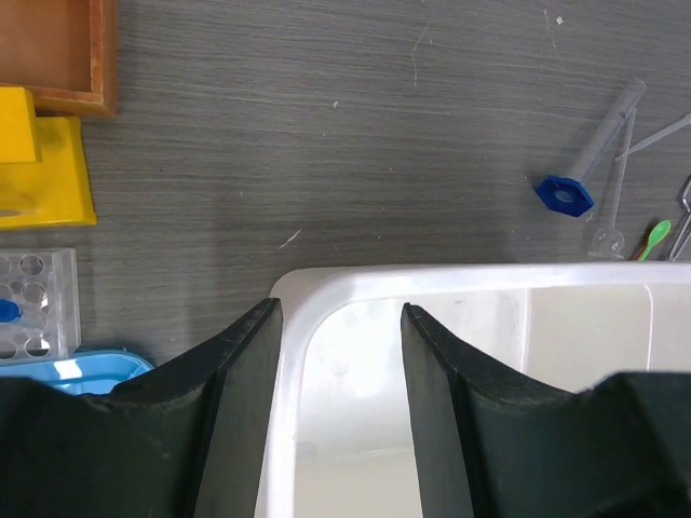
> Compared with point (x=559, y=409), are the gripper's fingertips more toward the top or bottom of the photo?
Top
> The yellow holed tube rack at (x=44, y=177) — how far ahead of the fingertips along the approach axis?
14.7 cm
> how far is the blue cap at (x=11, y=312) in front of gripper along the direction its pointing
4.8 cm
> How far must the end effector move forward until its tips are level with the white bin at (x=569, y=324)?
13.3 cm
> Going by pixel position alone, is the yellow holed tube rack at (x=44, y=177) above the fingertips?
Yes
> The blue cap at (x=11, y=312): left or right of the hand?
Left
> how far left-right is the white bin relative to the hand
Right 22.1 cm
